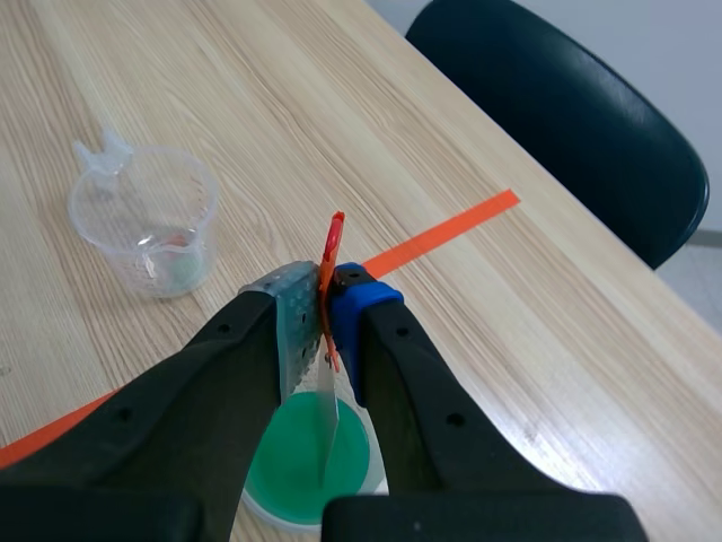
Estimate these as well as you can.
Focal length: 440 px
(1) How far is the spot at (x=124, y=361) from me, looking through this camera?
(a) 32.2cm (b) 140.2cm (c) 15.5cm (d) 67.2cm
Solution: a
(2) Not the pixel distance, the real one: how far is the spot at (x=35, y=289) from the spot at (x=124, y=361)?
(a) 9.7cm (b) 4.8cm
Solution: a
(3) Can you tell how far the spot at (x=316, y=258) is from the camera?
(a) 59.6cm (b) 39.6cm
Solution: b
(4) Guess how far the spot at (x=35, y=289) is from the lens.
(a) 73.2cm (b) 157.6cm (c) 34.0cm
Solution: c
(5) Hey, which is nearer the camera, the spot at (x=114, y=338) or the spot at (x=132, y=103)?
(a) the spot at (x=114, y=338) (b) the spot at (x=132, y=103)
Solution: a
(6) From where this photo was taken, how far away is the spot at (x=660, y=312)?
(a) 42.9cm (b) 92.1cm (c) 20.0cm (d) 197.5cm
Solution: a
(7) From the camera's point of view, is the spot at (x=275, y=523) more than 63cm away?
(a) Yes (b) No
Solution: b
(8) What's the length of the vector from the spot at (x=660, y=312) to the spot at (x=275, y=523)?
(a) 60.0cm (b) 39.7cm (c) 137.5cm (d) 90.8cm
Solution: b
